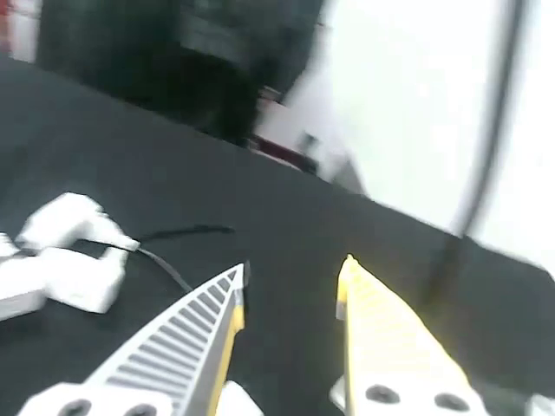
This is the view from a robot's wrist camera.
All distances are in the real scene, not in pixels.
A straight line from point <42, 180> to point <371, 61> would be 106.3 cm long.
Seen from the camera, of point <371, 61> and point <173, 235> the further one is point <371, 61>.
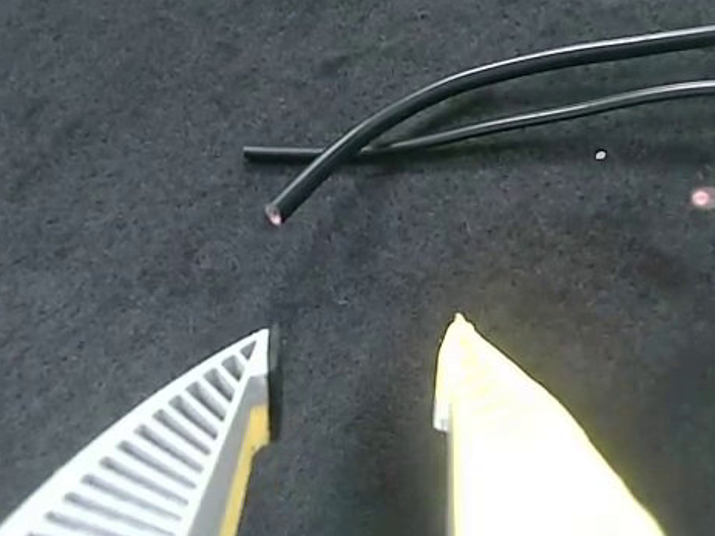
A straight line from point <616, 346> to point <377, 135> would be 7.1 cm long.
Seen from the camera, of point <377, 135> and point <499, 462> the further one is point <377, 135>.
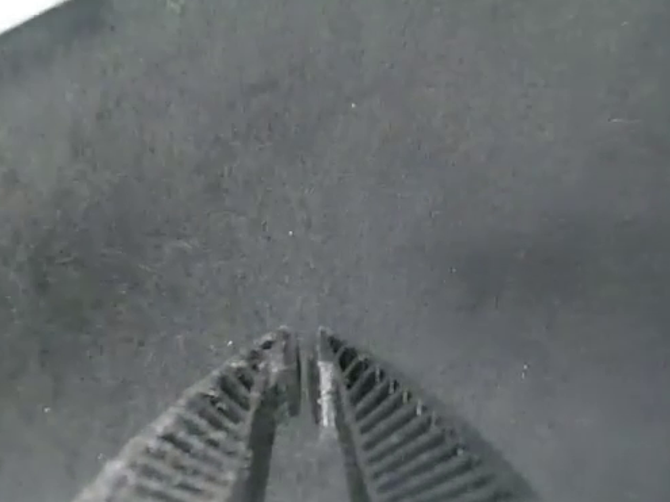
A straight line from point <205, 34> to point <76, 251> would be 7.4 cm long.
